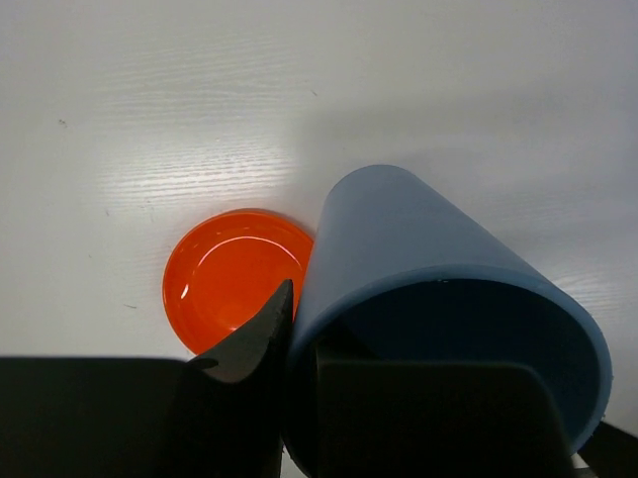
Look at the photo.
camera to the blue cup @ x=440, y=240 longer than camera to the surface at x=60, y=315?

No

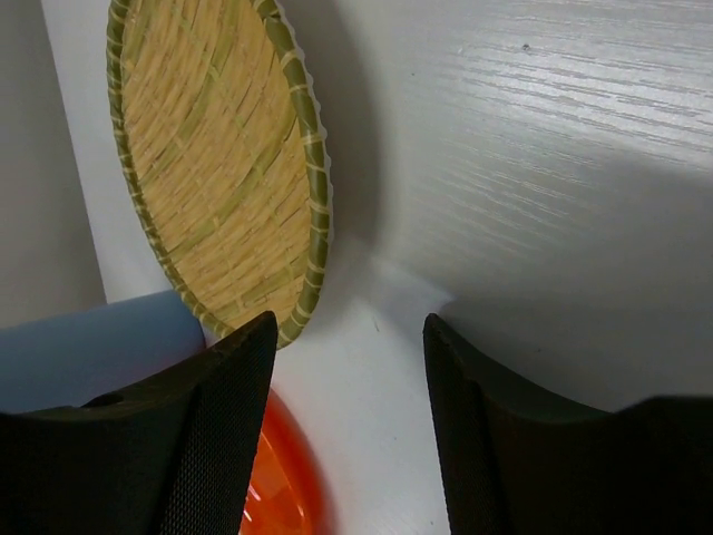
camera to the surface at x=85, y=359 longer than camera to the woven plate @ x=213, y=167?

Yes

